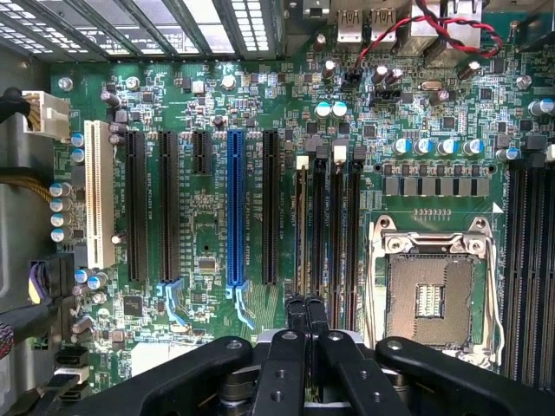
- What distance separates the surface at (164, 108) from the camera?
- 20.5 cm
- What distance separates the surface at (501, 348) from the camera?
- 19.9 cm
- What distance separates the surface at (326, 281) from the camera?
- 20.5 cm
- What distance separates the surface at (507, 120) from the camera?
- 19.5 cm
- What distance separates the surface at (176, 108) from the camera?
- 20.4 cm
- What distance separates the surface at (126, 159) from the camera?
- 19.8 cm
